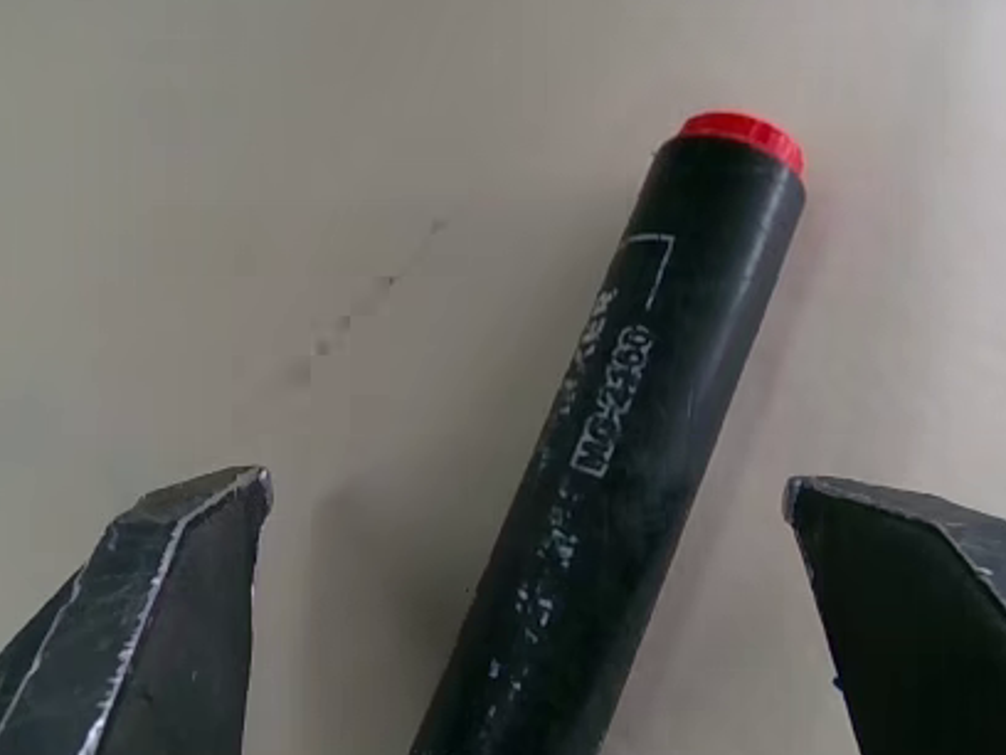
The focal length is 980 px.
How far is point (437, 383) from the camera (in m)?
0.119
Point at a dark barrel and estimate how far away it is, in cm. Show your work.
Pixel: (514, 726)
Edge pixels: (514, 503), (667, 564)
Size in pixels = √((667 - 514)² + (564 - 503)²) = 165 px
Physical size ≈ 1.7 cm
Distance = focal length × physical size / size in pixels = 980 × 1.7 / 165 = 10.1 cm
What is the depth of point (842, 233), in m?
0.118
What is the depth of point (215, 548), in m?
0.085
